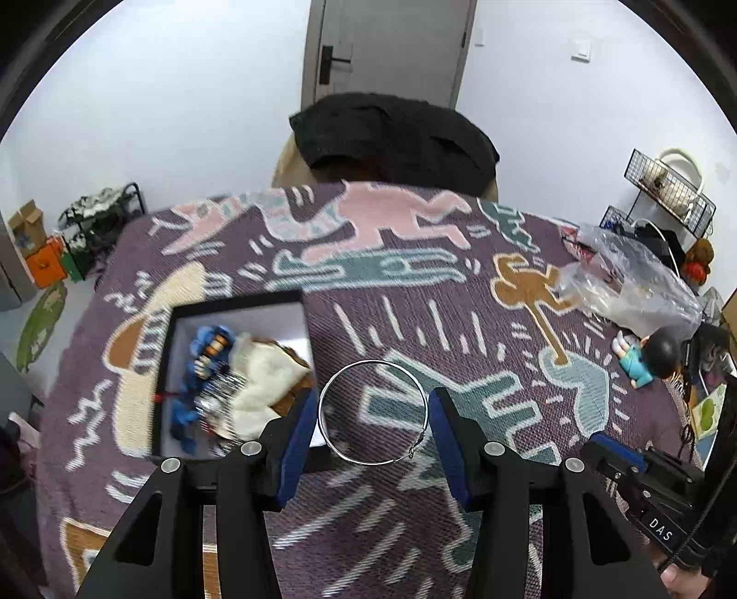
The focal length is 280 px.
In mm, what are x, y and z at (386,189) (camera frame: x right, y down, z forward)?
(23, -193, 385)

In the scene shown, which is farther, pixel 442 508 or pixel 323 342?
pixel 323 342

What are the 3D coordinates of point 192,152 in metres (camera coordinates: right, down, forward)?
(-0.990, -0.935, 1.138)

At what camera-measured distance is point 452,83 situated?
46.39 inches

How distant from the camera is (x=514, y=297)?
31.5cm

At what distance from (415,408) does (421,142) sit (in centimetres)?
56.0

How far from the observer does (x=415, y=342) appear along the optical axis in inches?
9.95

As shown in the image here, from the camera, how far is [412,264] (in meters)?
0.328

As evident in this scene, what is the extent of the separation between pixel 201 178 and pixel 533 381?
1781 millimetres

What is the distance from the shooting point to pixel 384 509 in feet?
0.514

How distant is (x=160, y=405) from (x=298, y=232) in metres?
0.279

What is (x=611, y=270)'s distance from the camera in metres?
0.314

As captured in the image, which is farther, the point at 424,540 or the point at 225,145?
the point at 225,145

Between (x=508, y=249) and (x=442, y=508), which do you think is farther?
(x=508, y=249)

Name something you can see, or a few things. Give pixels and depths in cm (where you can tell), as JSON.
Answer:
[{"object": "thin silver hoop", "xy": [374, 411]}, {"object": "desk", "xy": [461, 299], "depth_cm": 29.8}]

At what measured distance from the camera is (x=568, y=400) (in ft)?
0.738

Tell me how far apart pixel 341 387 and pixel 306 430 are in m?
0.125

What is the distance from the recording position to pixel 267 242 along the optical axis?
32.9 cm
